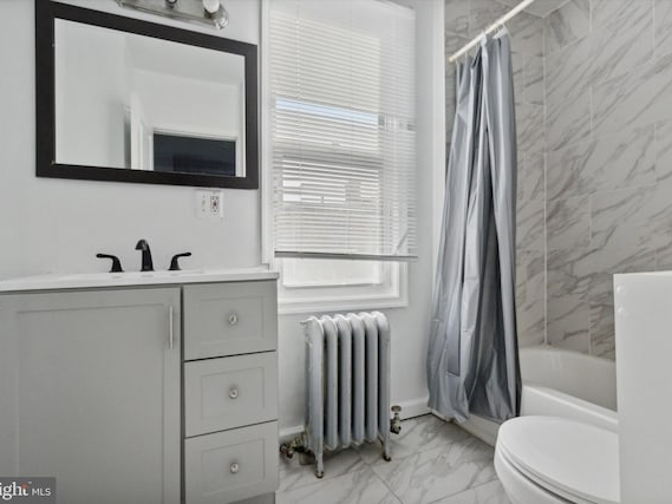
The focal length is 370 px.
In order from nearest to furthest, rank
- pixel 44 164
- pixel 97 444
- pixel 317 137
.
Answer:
1. pixel 97 444
2. pixel 44 164
3. pixel 317 137

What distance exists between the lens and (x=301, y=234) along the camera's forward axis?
1901 mm

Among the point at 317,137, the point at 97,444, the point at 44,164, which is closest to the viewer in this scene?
the point at 97,444

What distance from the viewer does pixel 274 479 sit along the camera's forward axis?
1299 millimetres

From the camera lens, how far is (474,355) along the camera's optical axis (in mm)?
1765

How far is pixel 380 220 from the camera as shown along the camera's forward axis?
2.05 meters

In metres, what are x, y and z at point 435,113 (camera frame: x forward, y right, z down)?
(2.18, 0.60, -0.83)

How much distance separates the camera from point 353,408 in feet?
5.65

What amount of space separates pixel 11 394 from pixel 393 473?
1.38m

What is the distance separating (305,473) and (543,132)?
7.92 ft

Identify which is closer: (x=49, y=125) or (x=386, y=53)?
(x=49, y=125)

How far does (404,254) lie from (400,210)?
0.82 feet

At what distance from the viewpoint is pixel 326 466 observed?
5.46 ft

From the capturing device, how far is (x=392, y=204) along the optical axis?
2077mm

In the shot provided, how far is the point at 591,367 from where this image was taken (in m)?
2.01

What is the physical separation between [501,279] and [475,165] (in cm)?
59

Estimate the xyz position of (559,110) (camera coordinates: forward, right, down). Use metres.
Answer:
(2.26, 1.40, -0.89)

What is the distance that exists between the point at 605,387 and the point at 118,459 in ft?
7.38

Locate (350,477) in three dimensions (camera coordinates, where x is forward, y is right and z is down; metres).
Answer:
(1.58, 0.06, 0.97)

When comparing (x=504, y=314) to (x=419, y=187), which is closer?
(x=504, y=314)

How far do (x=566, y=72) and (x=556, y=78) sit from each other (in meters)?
0.06

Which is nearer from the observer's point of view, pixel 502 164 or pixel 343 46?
pixel 502 164

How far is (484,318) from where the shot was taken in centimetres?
176
